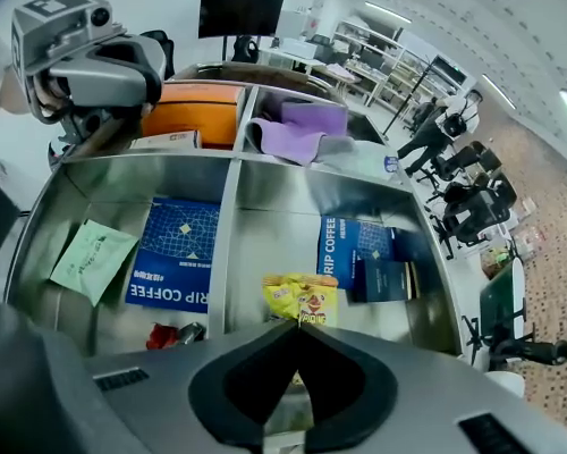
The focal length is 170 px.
**Question:** Please compute the straight-line distance between the blue drip coffee pack at (352, 247) and pixel (268, 101).
**Answer:** 30.1 centimeters.

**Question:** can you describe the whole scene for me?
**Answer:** a dark gripper hangs over a metal bin split into compartments, which hold blue drip coffee packs, a pale green packet, a yellow snack packet and a few other small things. farther back in the bin there's an orange item and some purple and pale cloth. behind it is a bright office-like room with desks, shelves, office chairs and a person standing on the right.

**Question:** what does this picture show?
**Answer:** it's a gripper's view of a divided metal bin holding coffee packs, snack packets and cloths, with a workspace in the background.

**Question:** I'd like the distance from the camera to the blue drip coffee pack at (352, 247).
**Answer:** 20.4 centimeters.

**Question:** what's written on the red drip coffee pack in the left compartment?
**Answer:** the pack there is actually blue, not red, and it says "drip coffee" in white letters.

**Question:** Tell me how much more distant pixel (348, 91) is than pixel (322, 249).
**Answer:** 355.9 centimeters.

